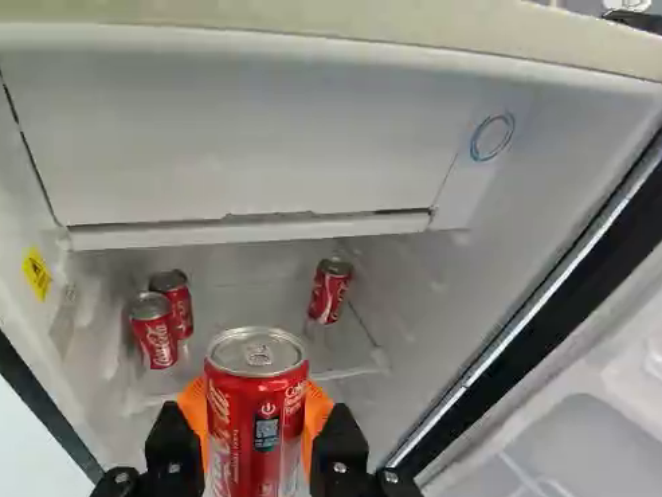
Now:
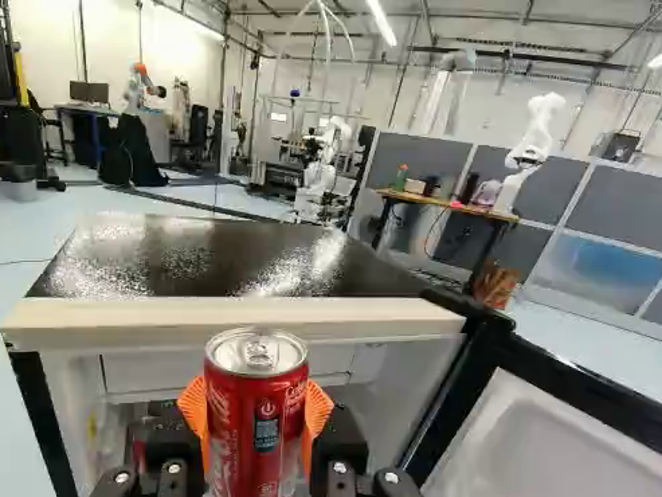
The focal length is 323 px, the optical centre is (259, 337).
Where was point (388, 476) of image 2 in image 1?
on the gripper
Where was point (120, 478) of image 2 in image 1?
on the gripper
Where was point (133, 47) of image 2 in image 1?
out of view
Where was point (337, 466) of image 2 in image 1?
on the gripper
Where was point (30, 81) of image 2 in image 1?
out of view
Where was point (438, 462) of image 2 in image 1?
[572, 333]
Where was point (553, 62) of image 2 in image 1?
out of view
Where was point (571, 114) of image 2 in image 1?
out of view
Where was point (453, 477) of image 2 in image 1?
[626, 344]
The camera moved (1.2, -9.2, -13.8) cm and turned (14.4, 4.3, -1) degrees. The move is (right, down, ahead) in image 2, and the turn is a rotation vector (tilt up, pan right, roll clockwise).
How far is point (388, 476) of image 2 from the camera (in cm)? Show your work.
Same point in image 1: it moves with the camera, so can't triangulate
Depth ~ 12.5 cm
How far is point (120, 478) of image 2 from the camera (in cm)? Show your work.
Same point in image 1: it moves with the camera, so can't triangulate
Depth ~ 12.2 cm
